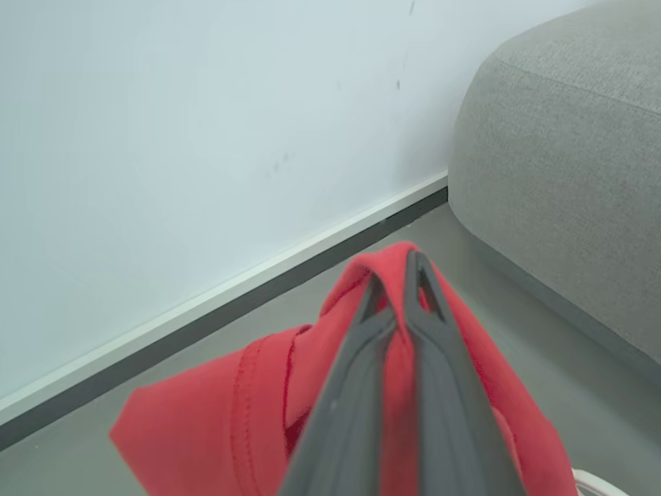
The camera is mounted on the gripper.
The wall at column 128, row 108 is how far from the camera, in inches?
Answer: 15.2
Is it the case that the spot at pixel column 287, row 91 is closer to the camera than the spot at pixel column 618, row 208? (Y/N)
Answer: N.
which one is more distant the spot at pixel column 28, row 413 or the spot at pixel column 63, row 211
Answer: spot at pixel column 28, row 413
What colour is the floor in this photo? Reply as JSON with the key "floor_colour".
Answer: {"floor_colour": "grey"}
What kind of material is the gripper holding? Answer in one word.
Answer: Fabric
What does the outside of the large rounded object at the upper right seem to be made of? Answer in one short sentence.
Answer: It seems to be covered in grey woven fabric.
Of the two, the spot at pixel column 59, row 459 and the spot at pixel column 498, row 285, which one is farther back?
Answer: spot at pixel column 498, row 285
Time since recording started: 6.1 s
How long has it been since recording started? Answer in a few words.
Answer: 6.1 seconds
